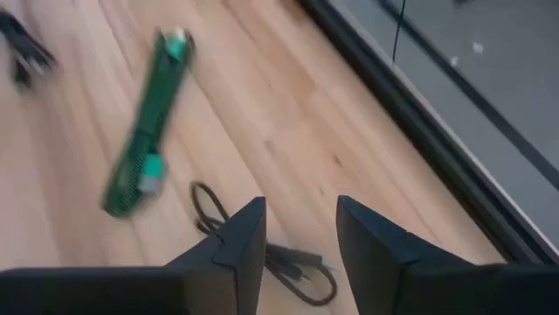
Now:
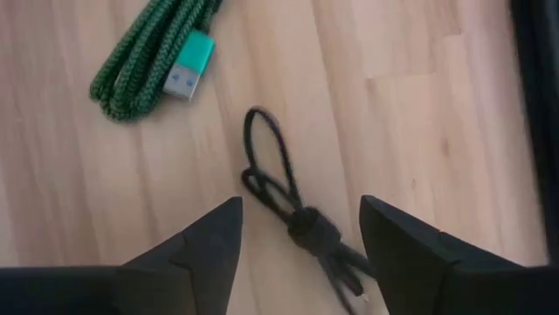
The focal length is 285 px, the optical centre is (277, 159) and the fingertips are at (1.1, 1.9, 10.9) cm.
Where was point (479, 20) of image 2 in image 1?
[329, 78]
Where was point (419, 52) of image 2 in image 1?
[294, 112]
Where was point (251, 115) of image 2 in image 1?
[194, 188]
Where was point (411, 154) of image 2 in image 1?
[313, 173]
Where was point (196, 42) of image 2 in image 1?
[151, 160]
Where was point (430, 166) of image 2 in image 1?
[330, 176]
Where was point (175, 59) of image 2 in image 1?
[141, 173]
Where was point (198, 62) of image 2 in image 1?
[154, 170]
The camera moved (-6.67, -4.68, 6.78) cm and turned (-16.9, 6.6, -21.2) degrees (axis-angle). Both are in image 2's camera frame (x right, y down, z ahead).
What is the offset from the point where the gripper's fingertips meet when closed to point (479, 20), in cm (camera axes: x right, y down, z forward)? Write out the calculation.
Same point in image 1: (329, 78)
Lens distortion: small
With the camera's turn undone = (329, 78) rotated by (16.9, -6.6, 21.2) degrees = (345, 3)
Parallax in x = 345 − 479 = -134 px
Pixels from centre = 345 − 277 = 68 px
Depth = (focal length × move right − pixels from centre × move ahead) ÷ parallax = (285 × (-6.67) − 68 × 6.78) ÷ (-134) = (-1900.95 − 461.04) ÷ (-134) = -2361.99 ÷ (-134) = 17.6 cm
Right of the camera ≈ 12.6 cm
Down from the camera ≈ -8.7 cm
Offset = (right, down, depth) − fingertips = (12.6, -8.7, 17.6) − (1.1, 1.9, 10.9) = (11.5, -10.6, 6.7) cm
Is that point where the fingertips would close? no
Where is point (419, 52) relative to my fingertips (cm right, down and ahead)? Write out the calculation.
Same point in image 1: (294, 112)
Lens distortion: small
With the camera's turn undone = (294, 112) rotated by (16.9, -6.6, 21.2) degrees = (295, 25)
Parallax in x = 295 − 419 = -124 px
Pixels from centre = 295 − 277 = 18 px
Depth = (focal length × move right − pixels from centre × move ahead) ÷ parallax = (285 × (-6.67) − 18 × 6.78) ÷ (-124) = (-1900.95 − 122.04) ÷ (-124) = -2022.99 ÷ (-124) = 16.3 cm
Right of the camera = (x − centre x) × depth ÷ focal length = (419 − 277) × 16.3 ÷ 285 = 8.1 cm
Down from the camera = (y − centre y) × depth ÷ focal length = (52 − 159) × 16.3 ÷ 285 = -6.1 cm
Offset = (right, down, depth) − fingertips = (8.1, -6.1, 16.3) − (1.1, 1.9, 10.9) = (7.0, -8.0, 5.4) cm
Is that point where the fingertips would close? no
